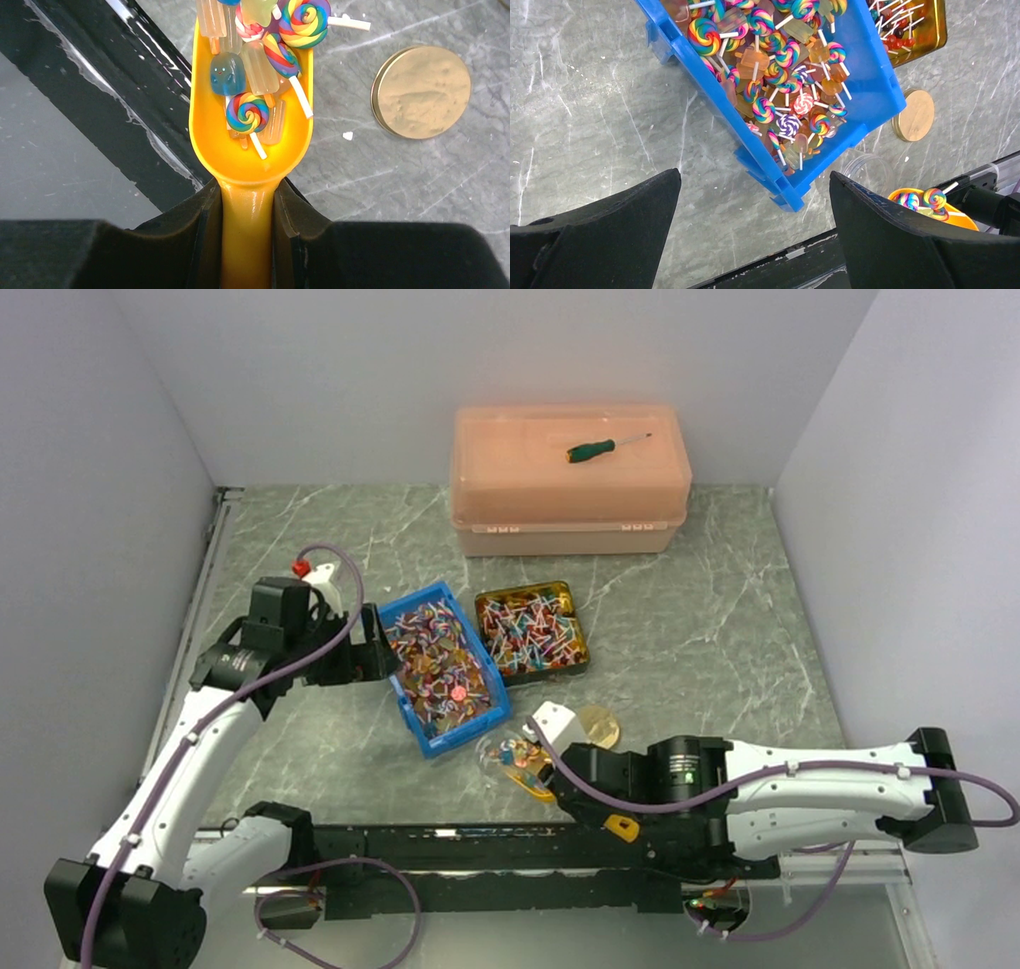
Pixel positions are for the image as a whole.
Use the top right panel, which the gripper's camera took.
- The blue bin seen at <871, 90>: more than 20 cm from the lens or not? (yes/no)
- yes
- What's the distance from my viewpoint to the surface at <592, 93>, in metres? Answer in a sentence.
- Measured from the camera, the surface at <592, 93> is 0.240 m away.
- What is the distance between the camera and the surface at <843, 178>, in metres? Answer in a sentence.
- The distance from the camera to the surface at <843, 178> is 0.128 m.
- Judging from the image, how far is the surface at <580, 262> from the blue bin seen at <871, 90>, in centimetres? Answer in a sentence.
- The vector from the surface at <580, 262> to the blue bin seen at <871, 90> has a length of 26.3 cm.
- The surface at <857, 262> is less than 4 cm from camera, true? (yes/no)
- no
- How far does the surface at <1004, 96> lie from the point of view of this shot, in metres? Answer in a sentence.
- The surface at <1004, 96> sits 0.524 m from the camera.
